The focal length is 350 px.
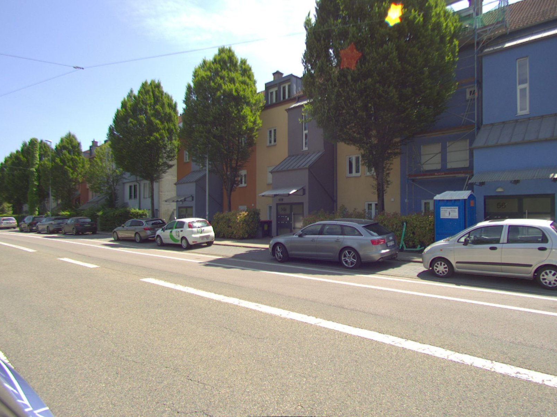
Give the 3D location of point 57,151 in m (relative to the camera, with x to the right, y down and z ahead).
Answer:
(-26.10, -6.54, 41.87)

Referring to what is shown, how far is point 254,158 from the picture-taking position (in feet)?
85.4

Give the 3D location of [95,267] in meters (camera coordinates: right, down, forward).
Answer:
(-5.23, 1.63, 10.11)

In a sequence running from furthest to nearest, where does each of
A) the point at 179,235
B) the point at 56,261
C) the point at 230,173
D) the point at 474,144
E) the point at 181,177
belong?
1. the point at 181,177
2. the point at 230,173
3. the point at 179,235
4. the point at 474,144
5. the point at 56,261

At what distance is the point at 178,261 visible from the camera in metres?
12.5

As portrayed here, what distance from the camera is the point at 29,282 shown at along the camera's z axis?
26.1 ft

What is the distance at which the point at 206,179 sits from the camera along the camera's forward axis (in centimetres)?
2770

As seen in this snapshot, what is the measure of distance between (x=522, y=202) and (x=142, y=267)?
42.9ft

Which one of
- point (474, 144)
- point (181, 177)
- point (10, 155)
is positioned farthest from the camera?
point (10, 155)

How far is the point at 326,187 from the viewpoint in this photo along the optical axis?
20.4 metres

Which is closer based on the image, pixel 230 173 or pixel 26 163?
pixel 230 173

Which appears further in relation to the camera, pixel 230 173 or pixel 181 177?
pixel 181 177

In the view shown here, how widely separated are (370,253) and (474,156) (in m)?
8.91

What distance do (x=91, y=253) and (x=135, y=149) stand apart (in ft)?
49.9

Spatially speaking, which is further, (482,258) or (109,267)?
(109,267)

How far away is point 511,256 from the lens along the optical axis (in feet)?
26.1

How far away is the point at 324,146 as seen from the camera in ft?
66.5

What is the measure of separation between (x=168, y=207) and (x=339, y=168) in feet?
66.8

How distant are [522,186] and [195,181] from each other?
831 inches

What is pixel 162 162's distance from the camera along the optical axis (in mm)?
29963

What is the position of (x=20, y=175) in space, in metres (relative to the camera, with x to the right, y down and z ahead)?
(-34.41, -4.34, 47.42)

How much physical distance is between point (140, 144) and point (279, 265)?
20.6 m

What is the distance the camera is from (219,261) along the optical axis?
42.8ft
